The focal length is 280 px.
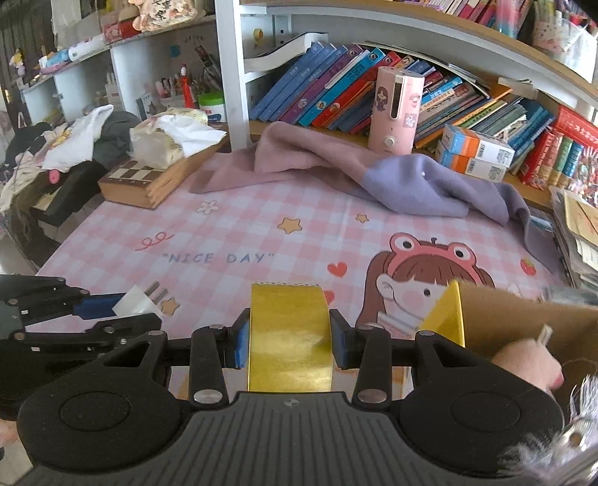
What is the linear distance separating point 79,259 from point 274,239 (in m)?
0.324

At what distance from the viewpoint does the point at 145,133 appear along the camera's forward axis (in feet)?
1.279

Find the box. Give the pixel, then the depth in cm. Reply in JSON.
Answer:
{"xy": [523, 322], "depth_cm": 18.8}

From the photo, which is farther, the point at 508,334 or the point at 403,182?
the point at 403,182

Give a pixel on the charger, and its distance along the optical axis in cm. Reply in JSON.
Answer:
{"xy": [138, 301], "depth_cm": 18.2}

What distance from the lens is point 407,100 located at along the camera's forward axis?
0.382 m

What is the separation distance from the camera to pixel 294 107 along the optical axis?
0.541 m

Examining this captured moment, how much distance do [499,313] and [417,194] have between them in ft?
0.810

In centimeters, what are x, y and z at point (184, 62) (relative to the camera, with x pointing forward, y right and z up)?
(71.0, -34.1, 60.3)

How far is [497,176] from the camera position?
0.430 m

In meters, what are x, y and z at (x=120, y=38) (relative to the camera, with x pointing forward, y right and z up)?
(0.478, -0.455, 0.564)

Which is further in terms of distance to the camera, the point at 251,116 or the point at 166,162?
the point at 251,116

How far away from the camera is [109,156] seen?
54.3 centimetres

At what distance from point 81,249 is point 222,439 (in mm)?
481

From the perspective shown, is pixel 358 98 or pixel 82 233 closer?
pixel 82 233

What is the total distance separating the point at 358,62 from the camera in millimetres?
436

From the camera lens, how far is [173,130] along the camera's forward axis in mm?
375

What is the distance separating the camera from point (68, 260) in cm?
36.0

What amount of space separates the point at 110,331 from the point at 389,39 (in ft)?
2.382
